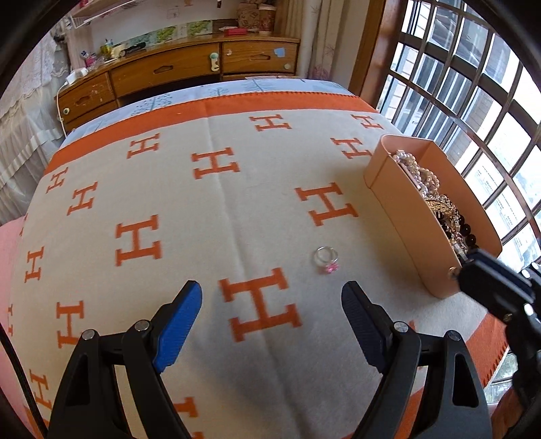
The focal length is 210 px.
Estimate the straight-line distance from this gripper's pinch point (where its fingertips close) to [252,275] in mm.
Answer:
19

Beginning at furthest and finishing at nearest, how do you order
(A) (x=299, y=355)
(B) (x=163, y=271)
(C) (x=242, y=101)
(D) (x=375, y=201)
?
(C) (x=242, y=101)
(D) (x=375, y=201)
(B) (x=163, y=271)
(A) (x=299, y=355)

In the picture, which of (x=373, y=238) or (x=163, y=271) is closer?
(x=163, y=271)

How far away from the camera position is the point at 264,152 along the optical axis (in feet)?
0.716

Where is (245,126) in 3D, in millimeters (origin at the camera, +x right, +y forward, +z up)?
(-30, 246, 133)

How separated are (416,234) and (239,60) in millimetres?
915

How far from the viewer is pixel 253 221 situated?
169mm

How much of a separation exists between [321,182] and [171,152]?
17.3 centimetres

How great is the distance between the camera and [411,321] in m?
0.128

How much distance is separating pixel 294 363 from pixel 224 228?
0.114 meters

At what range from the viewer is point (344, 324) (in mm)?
128

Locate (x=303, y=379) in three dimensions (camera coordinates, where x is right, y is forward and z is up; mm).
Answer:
(22, 107, -97)

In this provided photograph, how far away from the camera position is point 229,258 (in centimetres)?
15.0

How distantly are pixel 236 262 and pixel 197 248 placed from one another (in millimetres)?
32

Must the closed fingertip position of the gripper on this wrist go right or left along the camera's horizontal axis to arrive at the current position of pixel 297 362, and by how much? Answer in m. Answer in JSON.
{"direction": "right", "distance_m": 0.019}

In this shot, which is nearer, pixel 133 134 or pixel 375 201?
pixel 375 201

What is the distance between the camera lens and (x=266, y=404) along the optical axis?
9.7cm

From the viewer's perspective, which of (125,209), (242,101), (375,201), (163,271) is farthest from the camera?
(242,101)

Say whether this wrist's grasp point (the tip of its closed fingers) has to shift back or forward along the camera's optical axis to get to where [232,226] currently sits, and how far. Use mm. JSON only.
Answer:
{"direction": "forward", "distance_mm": 35}

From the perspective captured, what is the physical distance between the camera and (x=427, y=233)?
0.447ft

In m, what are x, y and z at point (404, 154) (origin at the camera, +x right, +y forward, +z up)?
(0.161, 0.198, 0.089)

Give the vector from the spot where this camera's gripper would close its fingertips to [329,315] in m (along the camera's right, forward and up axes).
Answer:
(0.042, 0.001, -0.025)

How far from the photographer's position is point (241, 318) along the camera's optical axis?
12.8 centimetres

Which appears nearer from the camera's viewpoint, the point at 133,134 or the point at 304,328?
the point at 304,328

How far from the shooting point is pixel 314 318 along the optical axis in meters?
0.131

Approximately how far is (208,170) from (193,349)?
162 millimetres

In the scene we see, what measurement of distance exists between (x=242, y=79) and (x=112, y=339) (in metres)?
0.984
